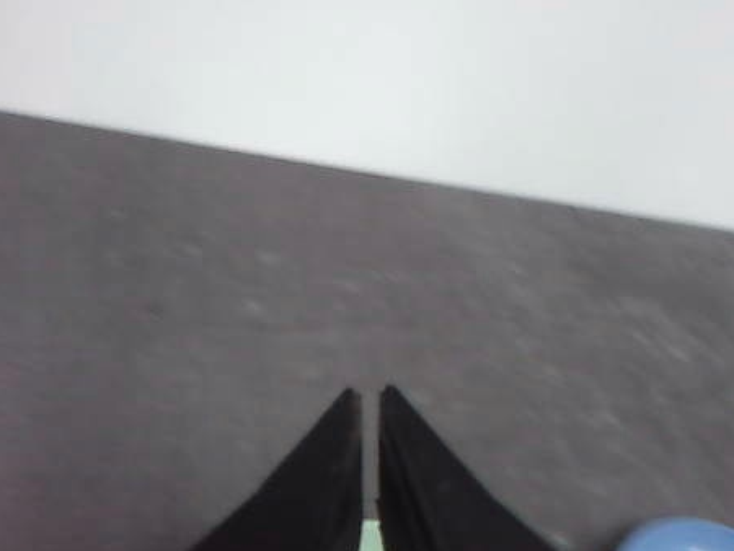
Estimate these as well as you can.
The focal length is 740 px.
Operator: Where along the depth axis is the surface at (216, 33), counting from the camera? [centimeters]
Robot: The camera is 72.2 centimeters from the surface at (216, 33).
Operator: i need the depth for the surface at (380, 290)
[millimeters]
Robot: Looks like 675 millimeters.
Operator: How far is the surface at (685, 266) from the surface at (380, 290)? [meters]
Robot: Roughly 0.452 meters.
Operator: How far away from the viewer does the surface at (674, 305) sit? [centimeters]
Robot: It's about 82.3 centimeters away.
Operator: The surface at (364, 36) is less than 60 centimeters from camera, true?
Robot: No.
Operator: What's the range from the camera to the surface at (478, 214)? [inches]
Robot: 33.8 inches.
